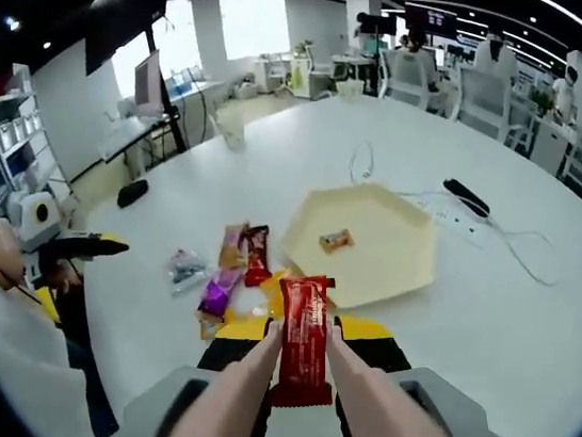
**Question:** Could you estimate how far pixel (434, 74) is from the camera?
1. 60 centimeters
2. 14 centimeters
3. 29 centimeters
4. 128 centimeters
**Answer:** 4.

**Question:** Could you estimate how far pixel (322, 248) is from the camera?
1. 31 centimeters
2. 49 centimeters
**Answer:** 1.

**Question:** Could you estimate how far pixel (447, 163) is from the camera?
1. 74 centimeters
2. 26 centimeters
3. 44 centimeters
**Answer:** 3.

